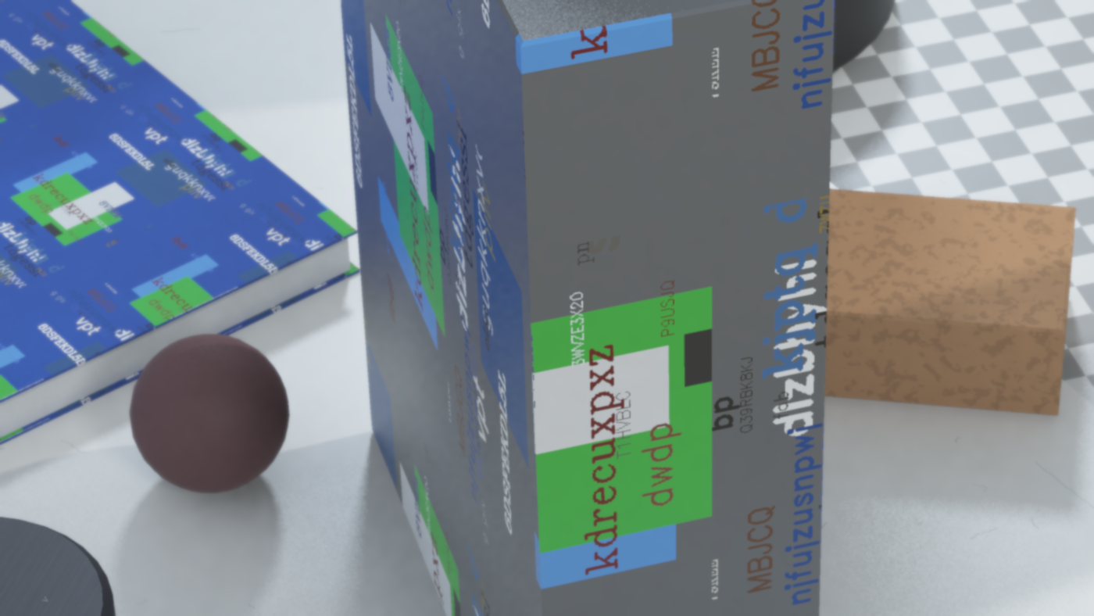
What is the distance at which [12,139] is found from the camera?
1.045 metres

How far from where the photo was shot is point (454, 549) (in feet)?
2.885

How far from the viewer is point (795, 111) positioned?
729mm

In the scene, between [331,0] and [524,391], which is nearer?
[524,391]

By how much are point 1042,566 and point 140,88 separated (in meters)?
0.303

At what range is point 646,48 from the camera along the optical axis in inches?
27.95

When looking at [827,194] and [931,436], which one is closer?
[827,194]

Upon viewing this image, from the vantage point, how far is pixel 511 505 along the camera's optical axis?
800 mm

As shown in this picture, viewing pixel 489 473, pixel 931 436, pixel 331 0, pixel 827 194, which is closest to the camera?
pixel 827 194

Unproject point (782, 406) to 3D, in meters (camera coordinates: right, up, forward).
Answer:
(0.048, -0.020, 0.775)

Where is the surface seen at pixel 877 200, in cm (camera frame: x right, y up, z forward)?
(8.7, 2.8, 98.9)

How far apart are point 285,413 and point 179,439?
0.029 metres

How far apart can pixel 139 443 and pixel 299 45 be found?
204mm

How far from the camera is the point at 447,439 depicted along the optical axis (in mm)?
860

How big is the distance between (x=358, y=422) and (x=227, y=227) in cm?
7.7

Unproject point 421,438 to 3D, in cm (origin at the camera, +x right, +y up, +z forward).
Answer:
(-3.0, -3.1, 89.3)

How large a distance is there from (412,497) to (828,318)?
0.384ft

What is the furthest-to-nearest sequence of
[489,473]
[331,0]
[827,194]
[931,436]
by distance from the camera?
[331,0] > [931,436] > [489,473] > [827,194]

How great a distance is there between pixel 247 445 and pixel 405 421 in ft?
0.139

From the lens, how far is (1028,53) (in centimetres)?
109.1

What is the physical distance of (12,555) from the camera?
2.466 feet

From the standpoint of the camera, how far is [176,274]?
3.264ft
